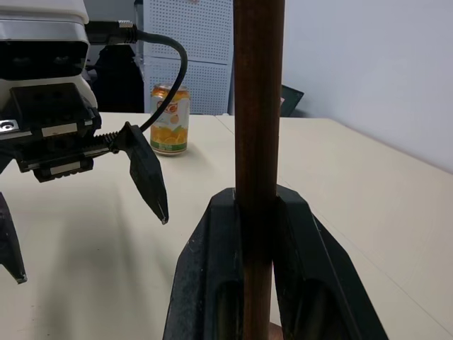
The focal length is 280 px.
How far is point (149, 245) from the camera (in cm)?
27.5
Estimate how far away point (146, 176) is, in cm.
16.4
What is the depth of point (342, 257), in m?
0.064
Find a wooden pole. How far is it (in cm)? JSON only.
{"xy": [258, 106], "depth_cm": 7.1}
